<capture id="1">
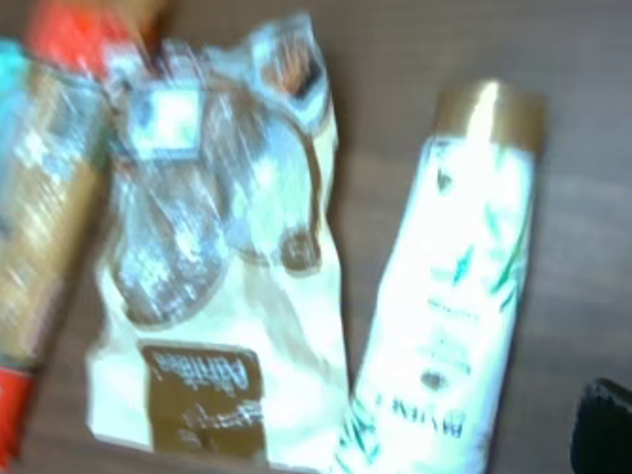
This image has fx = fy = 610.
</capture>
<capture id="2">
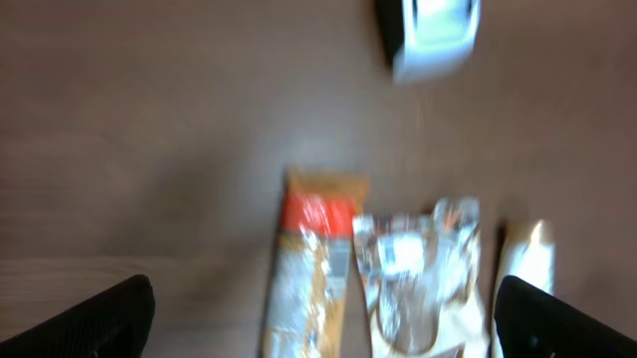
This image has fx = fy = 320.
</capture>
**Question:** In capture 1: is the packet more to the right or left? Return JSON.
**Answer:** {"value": "left"}

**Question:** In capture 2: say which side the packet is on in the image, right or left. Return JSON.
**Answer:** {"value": "right"}

